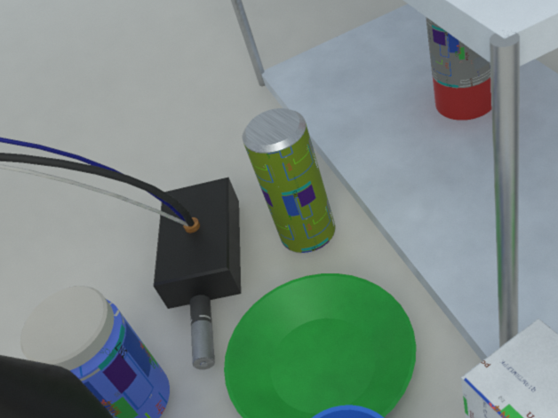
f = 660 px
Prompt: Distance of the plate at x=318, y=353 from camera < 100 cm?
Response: Yes

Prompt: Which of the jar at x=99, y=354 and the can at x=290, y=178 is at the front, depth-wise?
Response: The jar

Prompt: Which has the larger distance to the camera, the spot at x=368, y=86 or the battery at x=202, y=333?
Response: The spot at x=368, y=86

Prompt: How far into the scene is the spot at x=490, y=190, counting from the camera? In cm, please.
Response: 57.9 cm

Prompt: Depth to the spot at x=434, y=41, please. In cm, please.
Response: 60.1 cm

